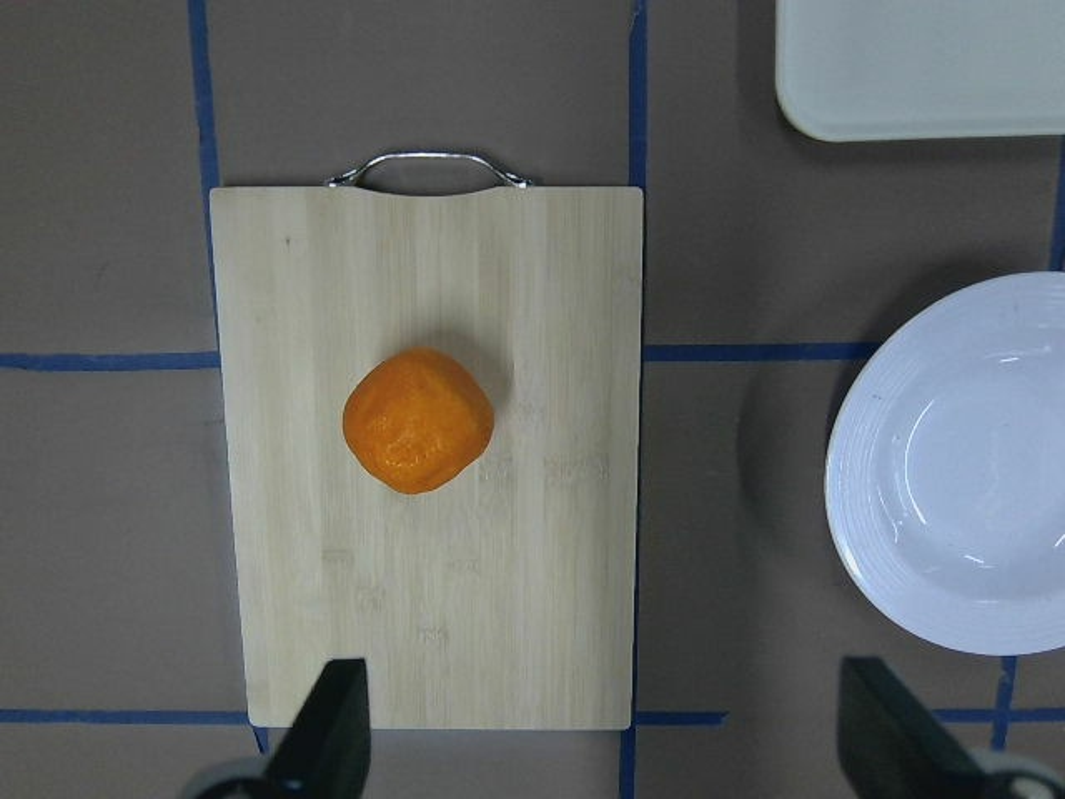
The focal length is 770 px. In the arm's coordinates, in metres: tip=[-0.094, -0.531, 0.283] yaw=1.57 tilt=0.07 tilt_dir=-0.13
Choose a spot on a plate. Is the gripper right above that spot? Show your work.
Plate: pixel (944, 470)
Where the gripper would land: (565, 407)
Offset right in the picture ≈ 0.223 m
Offset up in the picture ≈ -0.042 m
Picture right, in the arm's axes = (cos(yaw), sin(yaw)) = (cos(1.57), sin(1.57)) = (0.001, 1.000)
Picture up, in the arm's axes = (-sin(yaw), cos(yaw)) = (-1.000, 0.001)
Move = offset right · picture right + offset up · picture up = 0.223 · (0.001, 1.000) + (-0.042) · (-1.000, 0.001) = (0.042, 0.223) m
Goal = tip + move = (-0.094, -0.531) + (0.042, 0.223) = (-0.052, -0.308) m
Distance to move = √(0.042² + 0.223²) = 0.227 m
Lined up (within 0.02 m)? 0.227 ≥ 0.02, so no
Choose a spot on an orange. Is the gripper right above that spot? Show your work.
Orange: pixel (420, 420)
Where the gripper would land: (565, 407)
Offset right in the picture ≈ -0.074 m
Offset up in the picture ≈ 0.009 m
Picture right, in the arm's axes = (cos(yaw), sin(yaw)) = (cos(1.57), sin(1.57)) = (0.001, 1.000)
Picture up, in the arm's axes = (-sin(yaw), cos(yaw)) = (-1.000, 0.001)
Move = offset right · picture right + offset up · picture up = -0.074 · (0.001, 1.000) + 0.009 · (-1.000, 0.001) = (-0.009, -0.074) m
Goal = tip + move = (-0.094, -0.531) + (-0.009, -0.074) = (-0.103, -0.605) m
Distance to move = √((-0.009)² + (-0.074)²) = 0.075 m
Lined up (within 0.02 m)? 0.075 ≥ 0.02, so no
